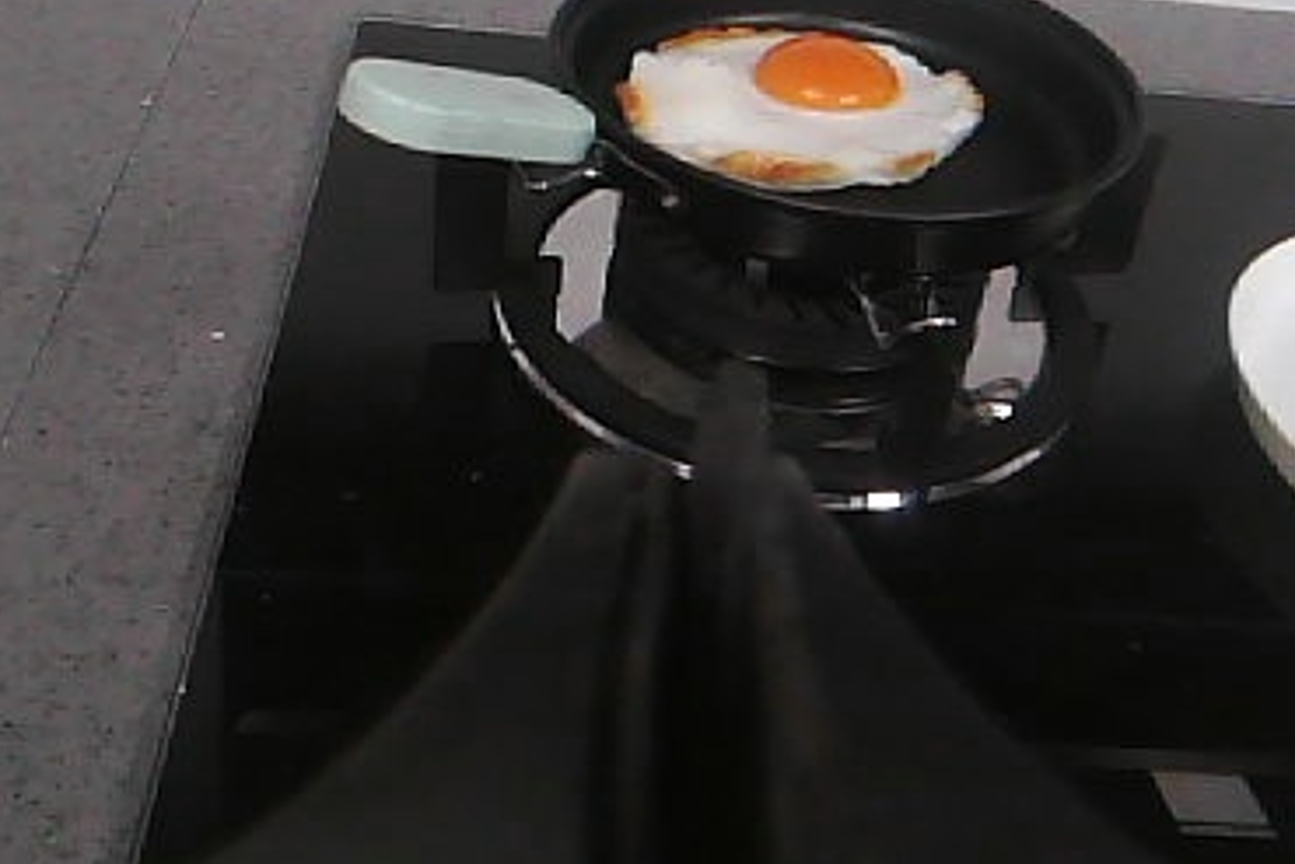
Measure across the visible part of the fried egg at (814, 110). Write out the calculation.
True size ≈ 10.1 cm
Edges: (617, 93), (976, 125)
Size in pixels = √((976 − 617)² + (125 − 93)²) = 360 px
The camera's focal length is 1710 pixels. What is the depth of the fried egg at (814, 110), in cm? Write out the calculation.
Distance = focal length × true size / size in pixels = 1710 × 10.1 / 360 = 48.0 cm
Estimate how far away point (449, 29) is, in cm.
65.3
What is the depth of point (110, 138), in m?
0.56
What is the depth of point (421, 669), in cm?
38.6
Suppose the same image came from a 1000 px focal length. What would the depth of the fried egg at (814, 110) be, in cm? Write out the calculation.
Distance = focal length × true size / size in pixels = 1000 × 10.1 / 360 = 28.1 cm
